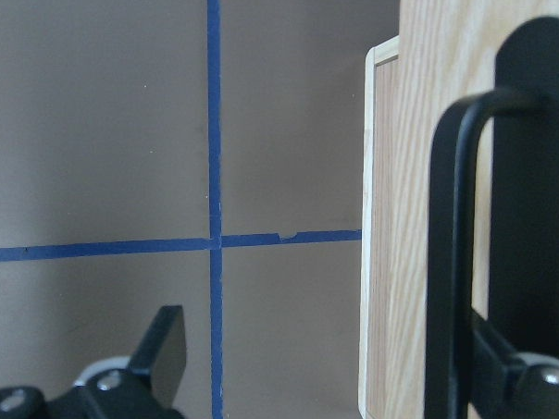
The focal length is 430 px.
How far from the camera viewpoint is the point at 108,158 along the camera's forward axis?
12.77 inches

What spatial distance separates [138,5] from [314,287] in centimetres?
26.5

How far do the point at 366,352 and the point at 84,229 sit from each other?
0.261 m

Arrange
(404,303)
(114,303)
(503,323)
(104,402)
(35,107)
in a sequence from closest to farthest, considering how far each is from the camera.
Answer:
(104,402), (503,323), (404,303), (35,107), (114,303)

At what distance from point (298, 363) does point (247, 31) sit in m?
0.286

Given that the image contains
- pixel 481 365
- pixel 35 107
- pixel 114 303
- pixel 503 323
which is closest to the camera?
pixel 481 365

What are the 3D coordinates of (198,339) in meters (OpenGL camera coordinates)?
(-0.067, -0.109, -0.360)

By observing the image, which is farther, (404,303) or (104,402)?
(404,303)

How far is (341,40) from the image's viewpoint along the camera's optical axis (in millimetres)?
362

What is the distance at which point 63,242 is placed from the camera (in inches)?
12.71

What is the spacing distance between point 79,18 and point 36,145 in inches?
3.74

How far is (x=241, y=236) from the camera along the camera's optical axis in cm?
35.9

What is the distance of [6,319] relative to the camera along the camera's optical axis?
31.8 cm

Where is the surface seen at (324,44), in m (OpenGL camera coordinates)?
(0.037, 0.136, -0.359)

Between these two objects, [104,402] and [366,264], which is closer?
[104,402]

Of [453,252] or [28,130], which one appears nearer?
[453,252]

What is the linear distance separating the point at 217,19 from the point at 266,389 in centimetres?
31.2

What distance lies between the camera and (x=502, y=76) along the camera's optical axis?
0.154 metres

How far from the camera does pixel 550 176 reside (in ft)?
0.443

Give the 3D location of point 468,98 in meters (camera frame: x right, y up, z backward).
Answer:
(0.058, 0.034, -0.133)

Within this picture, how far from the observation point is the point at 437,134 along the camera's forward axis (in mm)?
135

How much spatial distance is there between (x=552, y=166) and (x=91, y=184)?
0.294 meters

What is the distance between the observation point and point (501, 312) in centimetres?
15.2
